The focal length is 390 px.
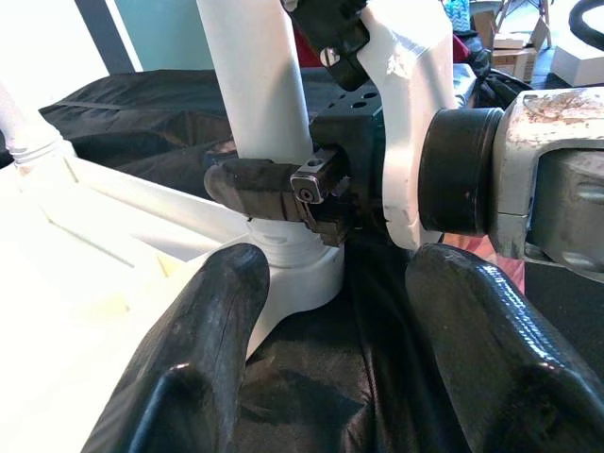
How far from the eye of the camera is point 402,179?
0.399ft

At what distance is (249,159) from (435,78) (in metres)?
0.09

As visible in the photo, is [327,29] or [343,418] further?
[343,418]

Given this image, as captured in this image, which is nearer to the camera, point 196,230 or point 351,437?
point 351,437

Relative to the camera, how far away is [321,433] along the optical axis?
16.3 cm

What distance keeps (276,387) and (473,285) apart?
0.14 meters

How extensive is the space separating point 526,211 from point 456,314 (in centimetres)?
5.6

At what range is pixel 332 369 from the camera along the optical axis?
185mm

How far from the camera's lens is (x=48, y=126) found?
1.037ft

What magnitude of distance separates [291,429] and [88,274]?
167 mm

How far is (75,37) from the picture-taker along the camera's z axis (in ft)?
2.17

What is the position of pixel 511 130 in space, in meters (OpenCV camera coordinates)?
(0.059, -0.027, 0.108)

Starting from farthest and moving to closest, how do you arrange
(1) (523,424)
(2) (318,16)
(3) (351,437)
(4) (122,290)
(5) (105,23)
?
(5) (105,23), (4) (122,290), (3) (351,437), (2) (318,16), (1) (523,424)

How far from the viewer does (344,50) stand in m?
0.12

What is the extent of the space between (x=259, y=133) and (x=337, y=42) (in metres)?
0.06

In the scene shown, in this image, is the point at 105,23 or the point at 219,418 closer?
the point at 219,418

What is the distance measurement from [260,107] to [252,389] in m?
0.13

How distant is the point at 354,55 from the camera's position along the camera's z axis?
11.5 centimetres

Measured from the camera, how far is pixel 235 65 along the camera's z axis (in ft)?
0.51

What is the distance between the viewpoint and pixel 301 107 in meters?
0.17

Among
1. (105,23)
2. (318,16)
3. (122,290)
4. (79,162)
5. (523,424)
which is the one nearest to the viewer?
(523,424)

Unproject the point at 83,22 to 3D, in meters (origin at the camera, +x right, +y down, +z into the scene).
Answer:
(-0.389, -0.362, 0.671)

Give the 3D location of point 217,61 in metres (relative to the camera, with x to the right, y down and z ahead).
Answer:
(-0.037, -0.070, 0.161)
